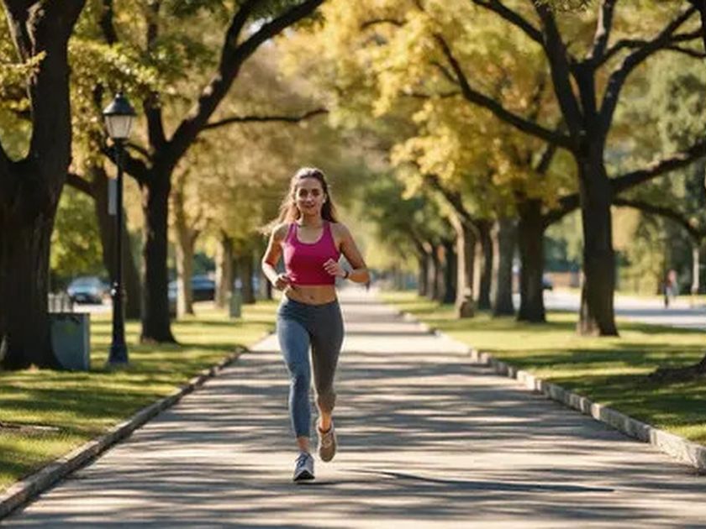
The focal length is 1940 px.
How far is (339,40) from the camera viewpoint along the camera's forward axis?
145ft

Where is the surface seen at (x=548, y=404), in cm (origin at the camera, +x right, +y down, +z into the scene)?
(226, 162, 2246)

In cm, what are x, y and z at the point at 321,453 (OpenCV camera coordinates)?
(-22, 131, 1341)

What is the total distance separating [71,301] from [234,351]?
2823cm

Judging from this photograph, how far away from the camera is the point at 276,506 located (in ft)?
38.7

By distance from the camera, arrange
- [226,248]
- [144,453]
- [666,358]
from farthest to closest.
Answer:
[226,248]
[666,358]
[144,453]

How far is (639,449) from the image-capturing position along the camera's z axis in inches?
641

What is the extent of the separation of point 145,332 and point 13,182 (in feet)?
42.4

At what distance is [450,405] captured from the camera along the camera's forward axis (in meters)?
21.9

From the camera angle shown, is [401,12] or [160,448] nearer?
[160,448]

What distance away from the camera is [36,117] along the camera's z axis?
85.6 ft

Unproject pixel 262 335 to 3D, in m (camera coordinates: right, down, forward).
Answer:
(-2.20, 1.73, 47.18)

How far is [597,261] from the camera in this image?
3930cm

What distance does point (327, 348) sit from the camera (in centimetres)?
1298

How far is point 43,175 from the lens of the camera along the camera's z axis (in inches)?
1026

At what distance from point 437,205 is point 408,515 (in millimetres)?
62345

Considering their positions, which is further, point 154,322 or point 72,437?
point 154,322

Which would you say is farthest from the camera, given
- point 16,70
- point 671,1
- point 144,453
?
point 671,1

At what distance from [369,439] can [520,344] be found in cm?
2085

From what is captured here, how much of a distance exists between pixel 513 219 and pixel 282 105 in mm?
13894

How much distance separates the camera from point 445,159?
150 feet

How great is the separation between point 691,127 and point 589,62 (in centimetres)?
2834
